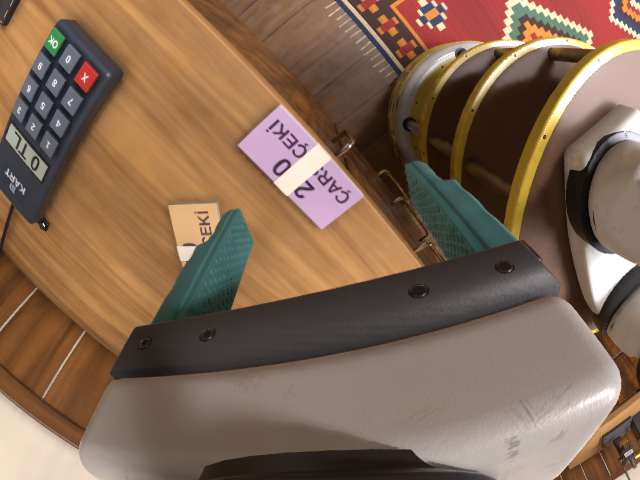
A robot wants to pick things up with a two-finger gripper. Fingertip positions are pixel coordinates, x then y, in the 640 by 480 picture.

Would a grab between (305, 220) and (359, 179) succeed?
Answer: No

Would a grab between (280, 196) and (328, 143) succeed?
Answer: Yes

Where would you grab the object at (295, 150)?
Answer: [[275, 192], [329, 144]]

